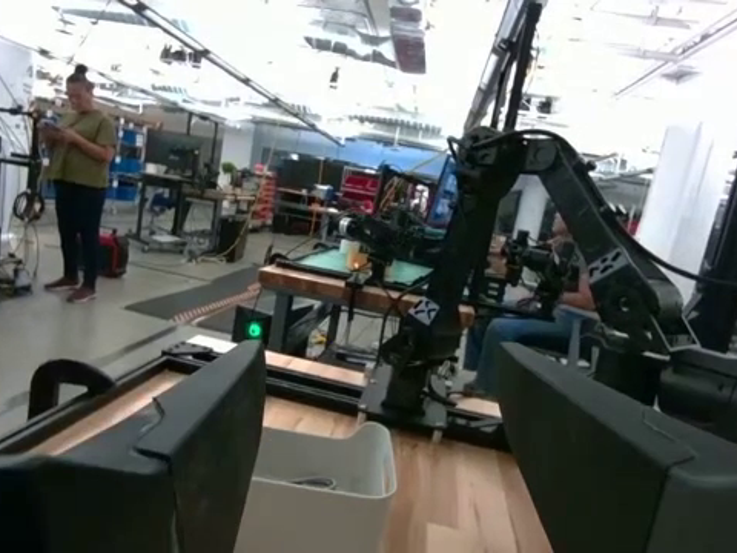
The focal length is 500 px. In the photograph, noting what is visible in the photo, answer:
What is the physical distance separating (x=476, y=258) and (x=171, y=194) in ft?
17.34

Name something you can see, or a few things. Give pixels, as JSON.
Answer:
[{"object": "tray", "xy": [317, 480]}]

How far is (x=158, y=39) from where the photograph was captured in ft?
16.65

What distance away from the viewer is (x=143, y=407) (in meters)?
0.60

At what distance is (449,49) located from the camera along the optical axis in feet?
15.40

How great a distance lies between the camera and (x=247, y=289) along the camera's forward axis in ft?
15.31

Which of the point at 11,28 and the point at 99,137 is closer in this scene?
the point at 99,137

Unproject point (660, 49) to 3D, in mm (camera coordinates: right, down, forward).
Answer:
(2391, -1854, 4143)

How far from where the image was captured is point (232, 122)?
209.97 inches

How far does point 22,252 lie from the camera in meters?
3.73

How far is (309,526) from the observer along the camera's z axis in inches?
15.41

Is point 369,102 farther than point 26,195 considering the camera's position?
Yes

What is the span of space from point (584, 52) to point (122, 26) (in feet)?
14.76

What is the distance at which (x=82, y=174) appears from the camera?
10.818ft

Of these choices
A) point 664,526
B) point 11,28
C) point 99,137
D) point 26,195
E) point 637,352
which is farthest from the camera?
point 11,28

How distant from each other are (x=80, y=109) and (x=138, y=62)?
2.28m

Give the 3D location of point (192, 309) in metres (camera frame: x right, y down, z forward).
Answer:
(-1.376, 0.259, 3.825)

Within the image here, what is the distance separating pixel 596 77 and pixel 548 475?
17.278 feet
